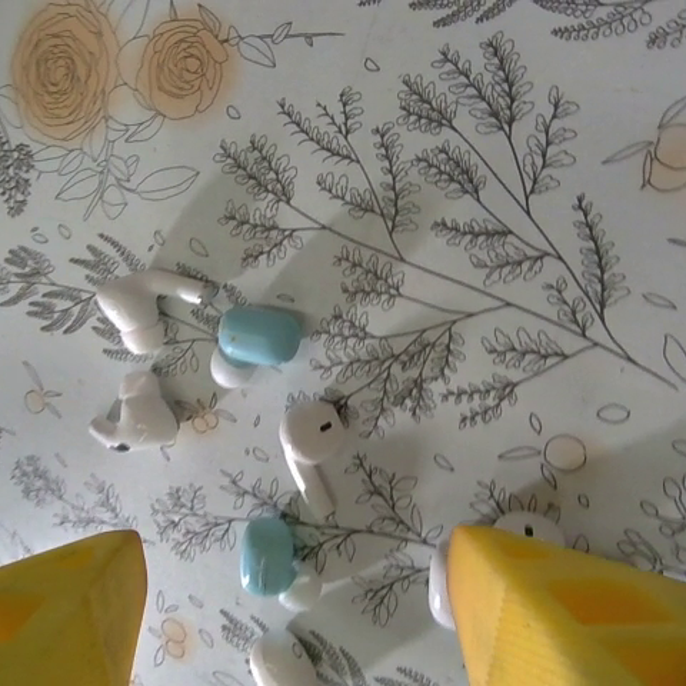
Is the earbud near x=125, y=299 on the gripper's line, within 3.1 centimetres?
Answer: no
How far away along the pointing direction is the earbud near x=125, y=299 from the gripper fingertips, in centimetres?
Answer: ~7.4 centimetres
